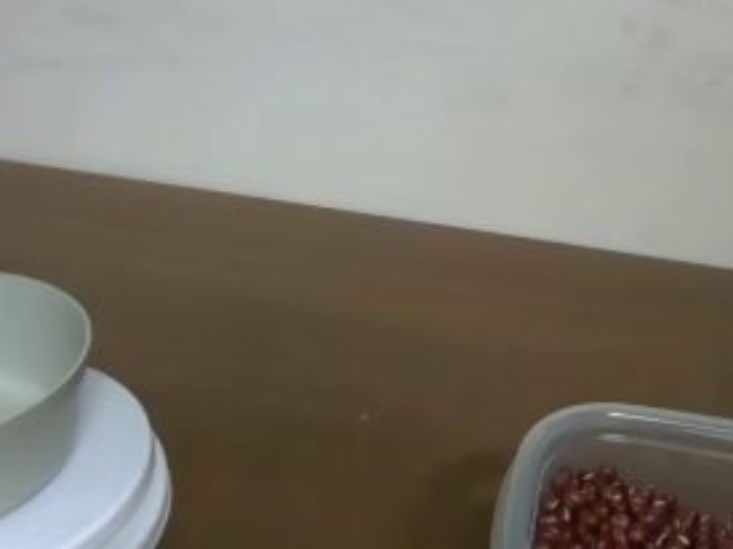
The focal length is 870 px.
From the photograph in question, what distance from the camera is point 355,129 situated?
0.626 m

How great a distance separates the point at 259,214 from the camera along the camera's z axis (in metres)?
0.643

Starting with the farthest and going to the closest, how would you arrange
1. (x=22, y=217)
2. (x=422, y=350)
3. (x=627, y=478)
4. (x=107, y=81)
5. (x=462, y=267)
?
(x=107, y=81) → (x=22, y=217) → (x=462, y=267) → (x=422, y=350) → (x=627, y=478)

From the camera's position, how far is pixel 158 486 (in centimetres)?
33.7

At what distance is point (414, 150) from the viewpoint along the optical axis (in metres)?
0.620

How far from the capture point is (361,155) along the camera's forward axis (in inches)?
24.91

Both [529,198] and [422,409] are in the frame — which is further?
[529,198]

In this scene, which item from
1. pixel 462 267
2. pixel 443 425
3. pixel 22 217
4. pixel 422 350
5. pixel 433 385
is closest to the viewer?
pixel 443 425

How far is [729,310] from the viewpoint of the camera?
1.752ft

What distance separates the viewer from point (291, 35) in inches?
24.11

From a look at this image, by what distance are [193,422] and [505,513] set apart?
203 millimetres

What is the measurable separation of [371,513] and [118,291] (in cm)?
24.2

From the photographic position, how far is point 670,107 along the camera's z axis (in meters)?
0.555

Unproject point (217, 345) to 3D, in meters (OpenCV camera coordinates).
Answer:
(-0.080, 0.039, 0.480)

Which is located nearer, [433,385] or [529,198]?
[433,385]

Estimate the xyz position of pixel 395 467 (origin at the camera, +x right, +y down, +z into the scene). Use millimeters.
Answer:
(14, 87, 389)

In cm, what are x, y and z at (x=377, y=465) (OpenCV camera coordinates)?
(0.6, 8.6, 39.1)

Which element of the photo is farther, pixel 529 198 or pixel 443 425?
pixel 529 198

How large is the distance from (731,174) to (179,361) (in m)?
0.371

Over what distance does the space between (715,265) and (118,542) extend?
445mm

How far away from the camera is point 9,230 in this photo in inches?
23.74

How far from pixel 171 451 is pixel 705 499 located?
230 millimetres

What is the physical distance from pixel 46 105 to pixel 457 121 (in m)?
0.322
